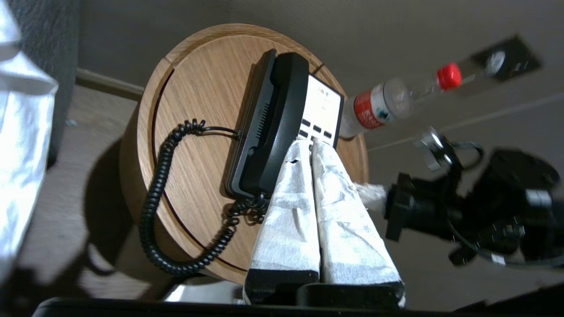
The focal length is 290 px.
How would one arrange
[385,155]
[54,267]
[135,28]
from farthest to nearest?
1. [385,155]
2. [54,267]
3. [135,28]

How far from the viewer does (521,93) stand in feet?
2.678

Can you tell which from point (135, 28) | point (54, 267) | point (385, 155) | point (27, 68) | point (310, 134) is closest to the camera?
point (27, 68)

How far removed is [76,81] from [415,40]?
0.839 metres

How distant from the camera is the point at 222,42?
1.389 ft

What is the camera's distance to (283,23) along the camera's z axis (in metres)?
0.549

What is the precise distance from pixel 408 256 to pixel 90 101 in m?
1.163

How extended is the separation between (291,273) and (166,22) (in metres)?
0.596

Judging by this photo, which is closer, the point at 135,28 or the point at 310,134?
the point at 310,134

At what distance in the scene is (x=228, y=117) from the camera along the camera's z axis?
40.6 centimetres

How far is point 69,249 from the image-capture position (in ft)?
2.475

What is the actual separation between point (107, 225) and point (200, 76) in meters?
0.639

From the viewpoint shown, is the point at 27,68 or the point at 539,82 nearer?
the point at 27,68

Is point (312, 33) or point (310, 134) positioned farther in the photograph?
point (312, 33)

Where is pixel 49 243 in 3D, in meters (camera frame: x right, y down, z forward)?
(-0.598, 0.209, 0.733)

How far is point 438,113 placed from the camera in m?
0.934

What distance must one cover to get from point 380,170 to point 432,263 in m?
0.423

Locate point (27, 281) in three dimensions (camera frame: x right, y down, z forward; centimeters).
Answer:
(-62.5, 29.2, 70.1)

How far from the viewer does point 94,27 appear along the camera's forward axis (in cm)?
55.8

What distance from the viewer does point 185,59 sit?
0.385 metres

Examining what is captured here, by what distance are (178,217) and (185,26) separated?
395 mm

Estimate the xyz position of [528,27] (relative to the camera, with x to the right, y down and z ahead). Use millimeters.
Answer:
(489, -267, 576)

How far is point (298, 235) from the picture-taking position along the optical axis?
85 mm
